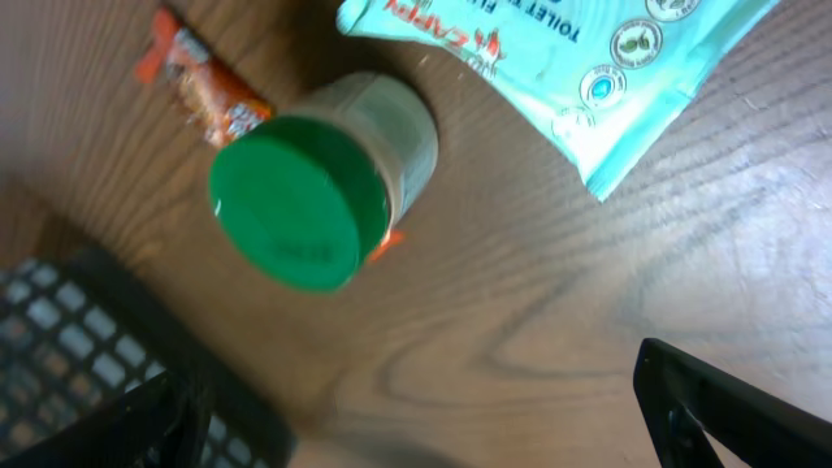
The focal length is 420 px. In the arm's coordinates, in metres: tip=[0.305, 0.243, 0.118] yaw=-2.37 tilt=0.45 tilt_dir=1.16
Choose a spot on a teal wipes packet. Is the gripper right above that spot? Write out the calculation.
Teal wipes packet: pixel (572, 65)
Spot straight below the gripper: (529, 163)
Gap right in the picture ≈ 0.012 m
Gap up in the picture ≈ 0.050 m
Picture right, in the arm's axes = (cos(yaw), sin(yaw)) = (cos(-2.37), sin(-2.37)) = (-0.717, -0.697)
Picture up, in the arm's axes = (-sin(yaw), cos(yaw)) = (0.697, -0.717)
Move = gap right · picture right + gap up · picture up = 0.012 · (-0.717, -0.697) + 0.050 · (0.697, -0.717) = (0.026, -0.044) m
Target = tip + move = (0.305, 0.243) + (0.026, -0.044) = (0.331, 0.199) m
Length of the move = √(0.026² + (-0.044)²) = 0.051 m
Lined up (within 0.02 m)? 0.051 ≥ 0.02, so no
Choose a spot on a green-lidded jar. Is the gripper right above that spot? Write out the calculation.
Green-lidded jar: pixel (326, 195)
Spot straight below the gripper: (529, 163)
Gap right in the picture ≈ -0.055 m
Gap up in the picture ≈ 0.011 m, ignoring height (the point only appears below the landing spot because of the viewpoint)
Picture right, in the arm's axes = (cos(yaw), sin(yaw)) = (cos(-2.37), sin(-2.37)) = (-0.717, -0.697)
Picture up, in the arm's axes = (-sin(yaw), cos(yaw)) = (0.697, -0.717)
Move = gap right · picture right + gap up · picture up = -0.055 · (-0.717, -0.697) + 0.011 · (0.697, -0.717) = (0.047, 0.030) m
Target = tip + move = (0.305, 0.243) + (0.047, 0.030) = (0.352, 0.273) m
Length of the move = √(0.047² + 0.030²) = 0.056 m
Lined up (within 0.02 m)? 0.056 ≥ 0.02, so no
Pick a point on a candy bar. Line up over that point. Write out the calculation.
Candy bar: pixel (209, 91)
Spot straight below the gripper: (529, 163)
Gap right in the picture ≈ -0.174 m
Gap up in the picture ≈ 0.016 m
Picture right, in the arm's axes = (cos(yaw), sin(yaw)) = (cos(-2.37), sin(-2.37)) = (-0.717, -0.697)
Picture up, in the arm's axes = (-sin(yaw), cos(yaw)) = (0.697, -0.717)
Move = gap right · picture right + gap up · picture up = -0.174 · (-0.717, -0.697) + 0.016 · (0.697, -0.717) = (0.136, 0.110) m
Target = tip + move = (0.305, 0.243) + (0.136, 0.110) = (0.441, 0.353) m
Length of the move = √(0.136² + 0.110²) = 0.175 m
Already lined up (within 0.02 m)? 0.175 ≥ 0.02, so no
